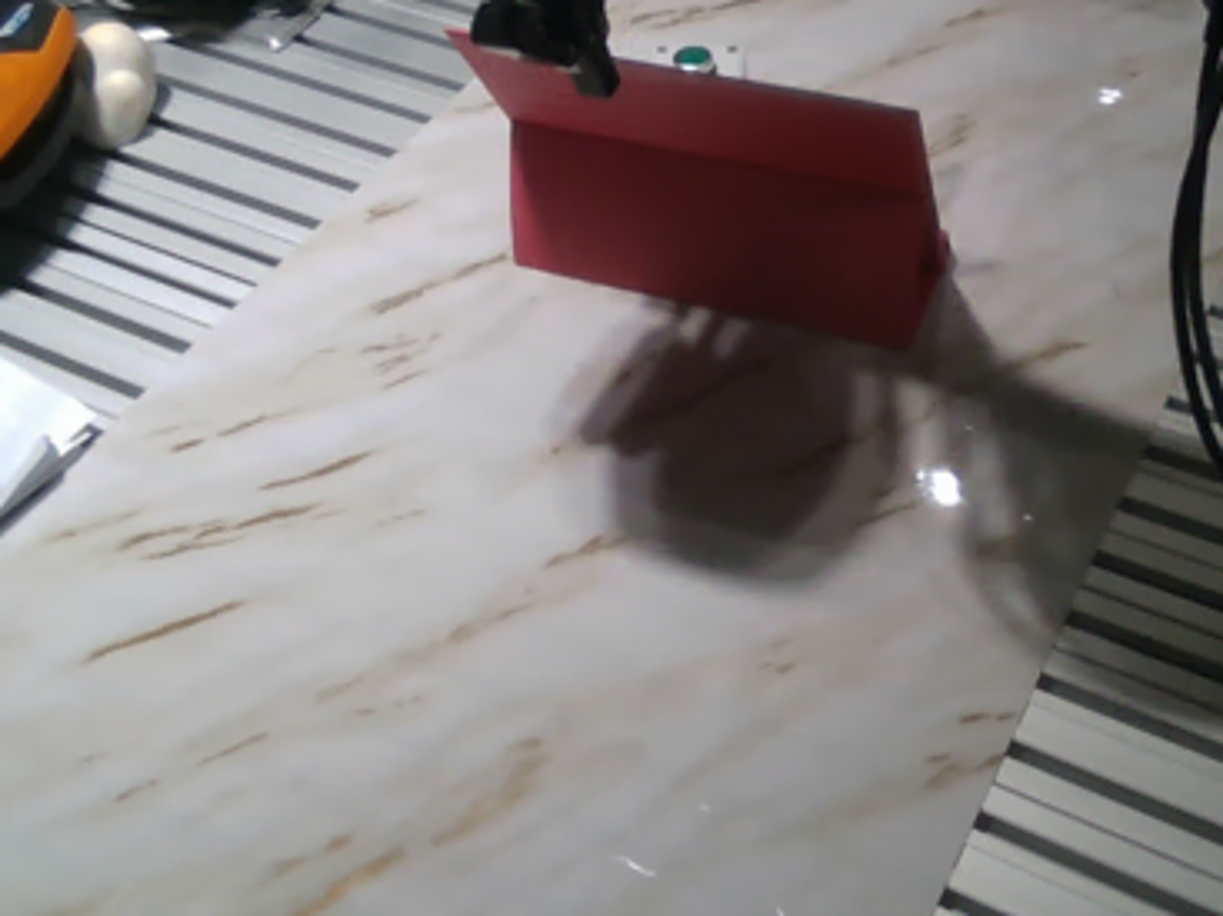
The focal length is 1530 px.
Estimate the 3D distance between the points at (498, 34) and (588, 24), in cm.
8.4
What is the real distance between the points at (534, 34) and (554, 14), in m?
0.032
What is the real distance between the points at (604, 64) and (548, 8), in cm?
6.0
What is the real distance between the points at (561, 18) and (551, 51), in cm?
2.3
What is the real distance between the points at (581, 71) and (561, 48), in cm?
3.4
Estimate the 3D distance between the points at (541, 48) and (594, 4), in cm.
5.4
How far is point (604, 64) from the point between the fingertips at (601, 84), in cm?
1.3
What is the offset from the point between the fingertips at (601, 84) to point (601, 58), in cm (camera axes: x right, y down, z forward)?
0.2, -1.2, -1.2
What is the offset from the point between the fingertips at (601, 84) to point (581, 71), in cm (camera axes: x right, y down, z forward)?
-0.7, -0.1, -3.1
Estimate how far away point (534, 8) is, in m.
0.794
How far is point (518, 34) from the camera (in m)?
0.751
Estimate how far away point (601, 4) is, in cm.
81.6
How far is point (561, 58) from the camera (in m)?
0.790
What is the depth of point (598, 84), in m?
0.837
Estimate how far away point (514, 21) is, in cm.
74.8
